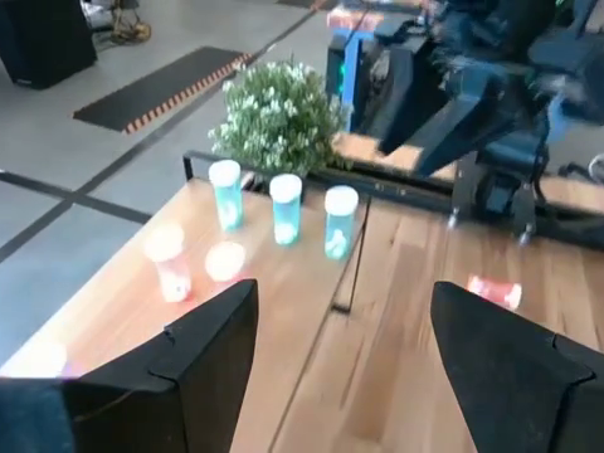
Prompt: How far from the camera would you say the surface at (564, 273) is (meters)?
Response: The surface at (564, 273) appears at a camera distance of 0.547 meters.

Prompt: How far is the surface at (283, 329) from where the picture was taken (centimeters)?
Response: From the lens, the surface at (283, 329) is about 31.2 centimeters away.

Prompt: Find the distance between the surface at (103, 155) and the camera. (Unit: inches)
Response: The surface at (103, 155) is at a depth of 88.8 inches.

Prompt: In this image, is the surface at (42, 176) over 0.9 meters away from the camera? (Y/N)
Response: Y.

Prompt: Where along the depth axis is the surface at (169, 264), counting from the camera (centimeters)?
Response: The estimated depth of the surface at (169, 264) from the camera is 30.0 centimeters.

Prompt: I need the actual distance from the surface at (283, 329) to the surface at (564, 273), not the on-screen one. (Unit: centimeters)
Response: The vector from the surface at (283, 329) to the surface at (564, 273) has a length of 44.4 centimeters.

